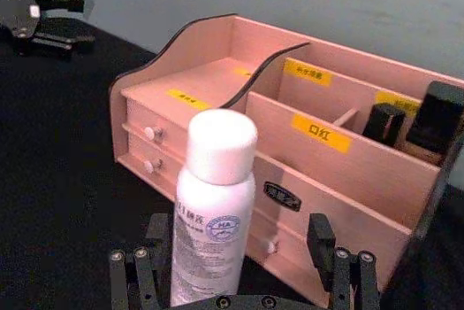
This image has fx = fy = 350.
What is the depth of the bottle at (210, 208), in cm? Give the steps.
True span ~ 4.1 cm
Endpoints: (175, 206), (251, 212)
Span in pixels = sqrt((251 - 175)**2 + (212 - 206)**2) = 76 px
Depth = focal length * true span / span in pixels = 350 * 4.1 / 76 = 18.9 cm
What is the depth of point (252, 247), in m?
0.28
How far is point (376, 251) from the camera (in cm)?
21.2
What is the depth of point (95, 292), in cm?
24.2
